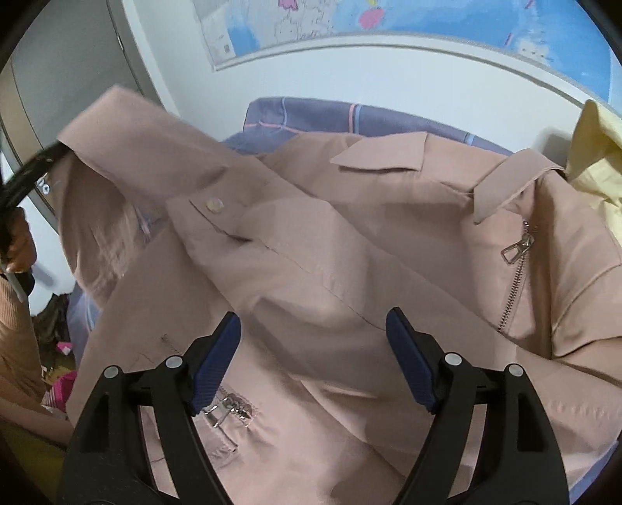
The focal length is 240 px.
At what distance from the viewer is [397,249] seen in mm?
176

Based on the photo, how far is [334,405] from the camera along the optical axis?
0.119m

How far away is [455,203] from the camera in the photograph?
0.594ft

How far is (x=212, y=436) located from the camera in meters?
0.119

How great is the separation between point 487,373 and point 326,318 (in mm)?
100

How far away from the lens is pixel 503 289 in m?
0.133

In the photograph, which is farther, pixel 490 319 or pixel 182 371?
pixel 490 319

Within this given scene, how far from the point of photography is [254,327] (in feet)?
0.503

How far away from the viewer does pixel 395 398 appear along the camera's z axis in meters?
0.112

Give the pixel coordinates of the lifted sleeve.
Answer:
[127,155]

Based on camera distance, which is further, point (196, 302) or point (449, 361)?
point (196, 302)

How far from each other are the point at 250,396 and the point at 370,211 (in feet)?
0.573

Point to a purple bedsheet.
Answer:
(311,114)

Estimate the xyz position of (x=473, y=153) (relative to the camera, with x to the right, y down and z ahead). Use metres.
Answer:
(0.155, -0.095, 0.177)

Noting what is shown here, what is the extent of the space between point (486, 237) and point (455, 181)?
0.204 ft

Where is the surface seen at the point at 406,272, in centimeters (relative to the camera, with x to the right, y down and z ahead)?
(6.5, 1.3, 15.5)

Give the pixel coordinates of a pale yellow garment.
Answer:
[598, 155]

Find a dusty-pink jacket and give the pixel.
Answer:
[350,253]

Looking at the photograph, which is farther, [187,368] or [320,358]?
[320,358]

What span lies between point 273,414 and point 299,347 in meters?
0.049

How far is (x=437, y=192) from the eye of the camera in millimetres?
189
